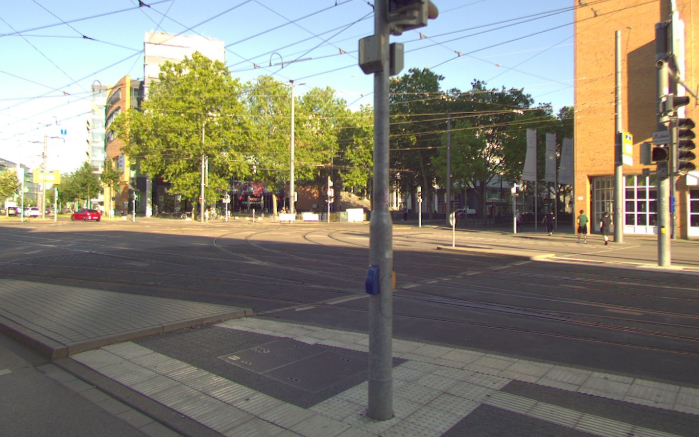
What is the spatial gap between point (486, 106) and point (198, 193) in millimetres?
36993

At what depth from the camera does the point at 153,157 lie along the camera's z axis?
56415mm

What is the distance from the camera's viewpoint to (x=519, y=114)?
206ft

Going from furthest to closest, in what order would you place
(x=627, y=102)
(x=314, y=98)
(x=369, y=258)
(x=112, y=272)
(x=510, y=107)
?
1. (x=314, y=98)
2. (x=510, y=107)
3. (x=627, y=102)
4. (x=369, y=258)
5. (x=112, y=272)

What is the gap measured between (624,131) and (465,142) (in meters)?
19.1

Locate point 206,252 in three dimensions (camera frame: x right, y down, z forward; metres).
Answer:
(-4.75, 1.09, 16.01)

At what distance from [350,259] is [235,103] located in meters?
47.9

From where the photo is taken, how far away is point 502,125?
60.8 m

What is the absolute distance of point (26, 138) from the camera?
27.8 meters

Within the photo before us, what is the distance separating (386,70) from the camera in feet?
10.7

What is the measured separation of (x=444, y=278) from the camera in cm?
1039

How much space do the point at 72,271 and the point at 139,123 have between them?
48.4m

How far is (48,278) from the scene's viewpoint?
9635 millimetres

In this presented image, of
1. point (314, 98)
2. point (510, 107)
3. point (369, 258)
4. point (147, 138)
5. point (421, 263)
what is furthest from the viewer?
point (314, 98)

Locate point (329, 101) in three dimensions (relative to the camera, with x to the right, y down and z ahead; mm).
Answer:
(-3152, -18017, 76810)

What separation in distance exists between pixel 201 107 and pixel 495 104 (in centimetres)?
3616

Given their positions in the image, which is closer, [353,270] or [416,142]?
[353,270]

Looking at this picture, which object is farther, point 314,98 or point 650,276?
point 314,98

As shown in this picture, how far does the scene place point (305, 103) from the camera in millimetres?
73938

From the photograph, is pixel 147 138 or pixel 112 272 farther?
pixel 147 138

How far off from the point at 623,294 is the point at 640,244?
73.0 feet

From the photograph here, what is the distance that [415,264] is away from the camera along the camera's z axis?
13.1 m

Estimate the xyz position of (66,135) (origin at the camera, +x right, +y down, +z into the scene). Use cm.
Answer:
(-1588, -451, 2629)
